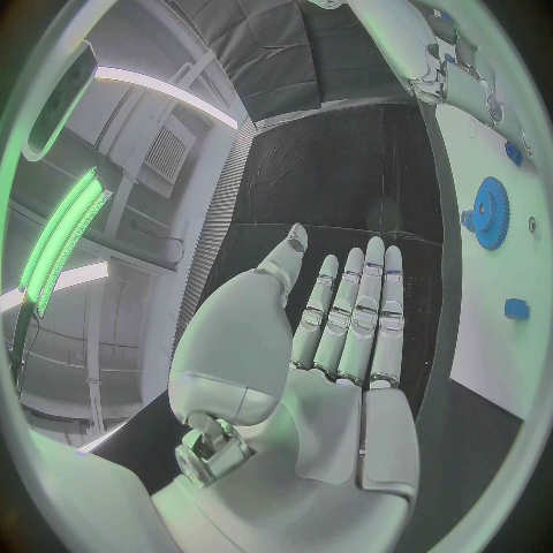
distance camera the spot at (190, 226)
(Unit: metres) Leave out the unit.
1.662
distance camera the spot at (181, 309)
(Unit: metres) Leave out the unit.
1.476
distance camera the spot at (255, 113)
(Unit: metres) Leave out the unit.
1.055
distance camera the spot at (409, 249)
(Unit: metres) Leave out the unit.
0.489
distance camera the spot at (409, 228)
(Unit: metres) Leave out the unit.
0.498
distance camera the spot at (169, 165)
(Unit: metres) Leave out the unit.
1.678
